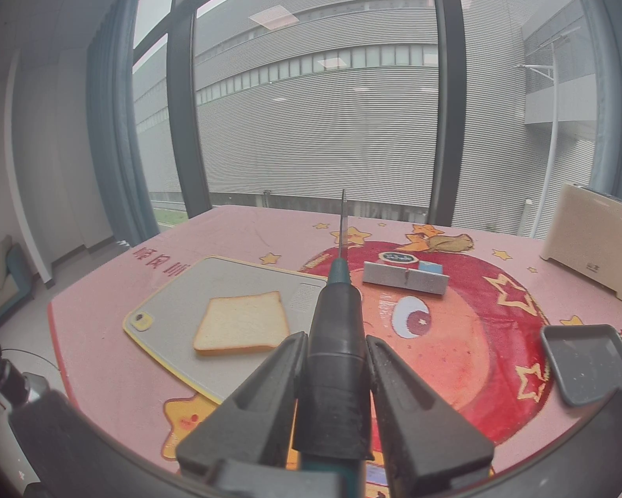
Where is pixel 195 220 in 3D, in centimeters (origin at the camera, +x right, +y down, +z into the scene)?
(-33.6, -7.6, 55.0)

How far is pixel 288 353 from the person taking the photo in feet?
0.246

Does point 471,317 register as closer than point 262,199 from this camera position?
Yes

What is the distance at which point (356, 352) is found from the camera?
0.067 m

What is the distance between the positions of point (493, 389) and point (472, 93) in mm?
836

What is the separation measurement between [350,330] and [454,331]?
18.8 cm

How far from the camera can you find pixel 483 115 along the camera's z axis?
0.464 meters

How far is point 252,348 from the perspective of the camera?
186mm

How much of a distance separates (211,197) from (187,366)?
1417 millimetres

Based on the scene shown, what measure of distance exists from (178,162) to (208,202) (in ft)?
1.141

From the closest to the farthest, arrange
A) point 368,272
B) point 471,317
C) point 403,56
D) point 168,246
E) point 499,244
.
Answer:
point 471,317, point 368,272, point 499,244, point 168,246, point 403,56

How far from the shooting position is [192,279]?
29.9 centimetres

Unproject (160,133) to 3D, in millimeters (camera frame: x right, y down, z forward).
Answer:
(-1191, -847, 1243)

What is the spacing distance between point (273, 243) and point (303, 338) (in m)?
0.319

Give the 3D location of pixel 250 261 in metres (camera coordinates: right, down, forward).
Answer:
(-0.102, 0.022, 0.342)

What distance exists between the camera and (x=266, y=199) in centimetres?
114.8

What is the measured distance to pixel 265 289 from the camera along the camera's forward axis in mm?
271

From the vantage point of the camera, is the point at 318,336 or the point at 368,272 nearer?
the point at 318,336

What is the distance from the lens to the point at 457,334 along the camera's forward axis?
17.7 cm

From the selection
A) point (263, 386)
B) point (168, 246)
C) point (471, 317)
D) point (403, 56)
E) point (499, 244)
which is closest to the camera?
point (263, 386)

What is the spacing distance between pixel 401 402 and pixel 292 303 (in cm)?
20.1

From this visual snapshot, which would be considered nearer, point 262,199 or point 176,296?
point 176,296

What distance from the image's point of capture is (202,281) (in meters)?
0.293
